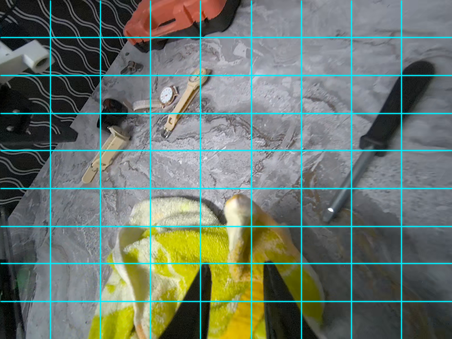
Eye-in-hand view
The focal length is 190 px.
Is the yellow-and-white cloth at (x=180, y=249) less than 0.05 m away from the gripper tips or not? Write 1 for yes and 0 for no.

0

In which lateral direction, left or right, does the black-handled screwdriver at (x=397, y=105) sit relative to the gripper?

Right

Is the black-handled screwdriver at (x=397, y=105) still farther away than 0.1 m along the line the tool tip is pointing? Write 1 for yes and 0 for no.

0

